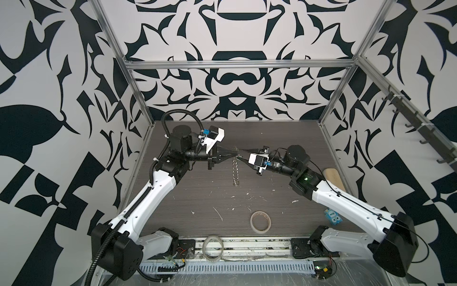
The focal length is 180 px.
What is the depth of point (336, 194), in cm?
50.3
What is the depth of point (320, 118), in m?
1.265
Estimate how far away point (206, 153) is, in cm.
59.6
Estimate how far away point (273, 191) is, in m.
0.925
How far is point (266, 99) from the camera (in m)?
1.151
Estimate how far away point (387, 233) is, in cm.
41.0
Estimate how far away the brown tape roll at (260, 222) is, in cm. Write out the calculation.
Opposite edges: (260, 211), (260, 233)
True size: about 9.5 cm
Apparent size = 233 - 211 = 22 px
Distance from the camera = focal length * true size / apparent size = 180 * 9.5 / 22 = 77.7 cm
